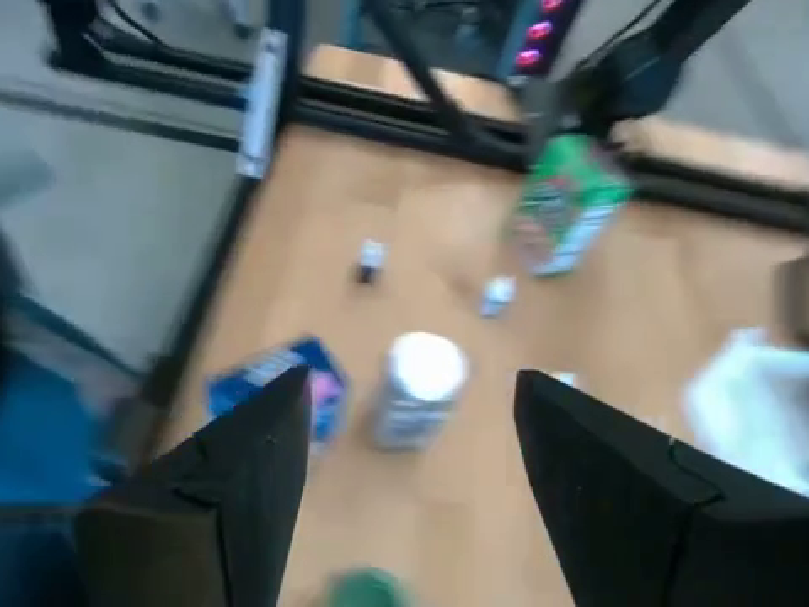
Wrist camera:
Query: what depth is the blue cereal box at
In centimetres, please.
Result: 30.5
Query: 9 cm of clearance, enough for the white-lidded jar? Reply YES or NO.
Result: YES
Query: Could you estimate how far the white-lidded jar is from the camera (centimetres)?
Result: 35.4
